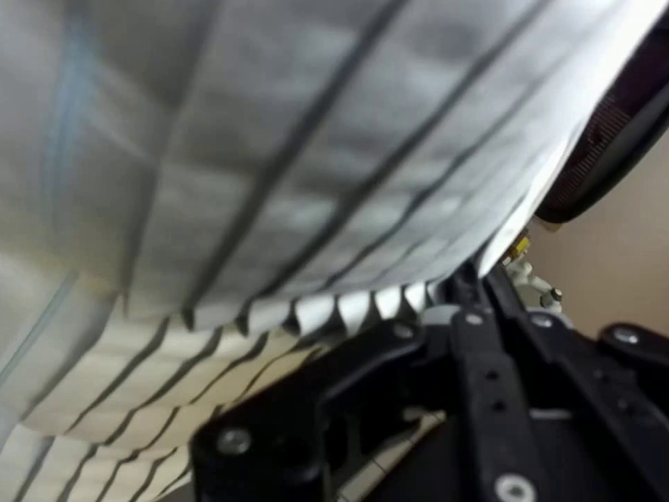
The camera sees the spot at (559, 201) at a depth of 1251 millimeters.
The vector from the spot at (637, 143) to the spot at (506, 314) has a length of 1225 millimeters.
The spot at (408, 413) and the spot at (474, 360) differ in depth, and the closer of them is the spot at (474, 360).
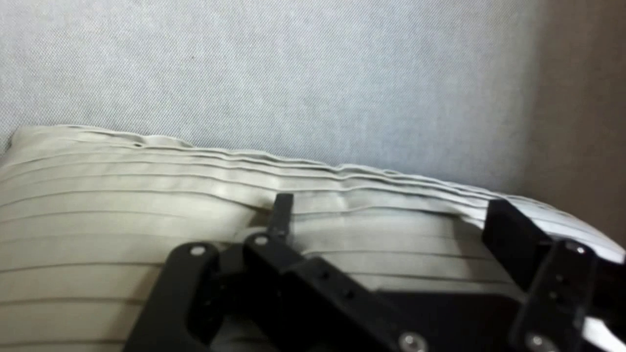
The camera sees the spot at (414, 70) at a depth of 260 millimeters.
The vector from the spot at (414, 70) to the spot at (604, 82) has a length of 145 millimeters.
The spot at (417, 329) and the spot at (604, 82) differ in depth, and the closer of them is the spot at (417, 329).
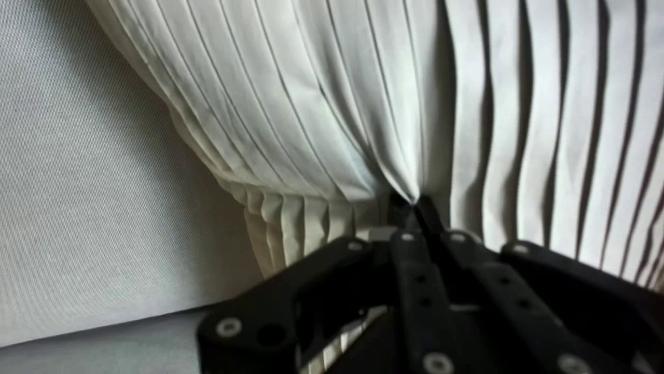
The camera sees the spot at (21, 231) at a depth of 285 millimeters.
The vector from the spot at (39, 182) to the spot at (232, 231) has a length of 137 millimeters.
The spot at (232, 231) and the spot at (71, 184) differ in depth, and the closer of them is the spot at (71, 184).
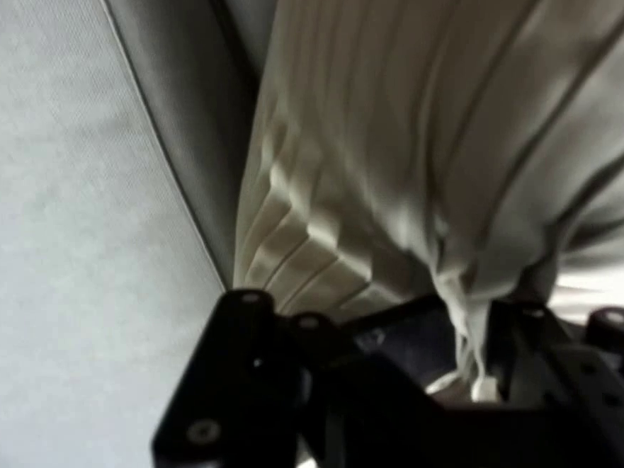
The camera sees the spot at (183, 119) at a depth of 287 millimeters.
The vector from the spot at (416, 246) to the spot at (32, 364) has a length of 318 millimeters.
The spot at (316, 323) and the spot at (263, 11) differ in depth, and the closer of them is the spot at (316, 323).
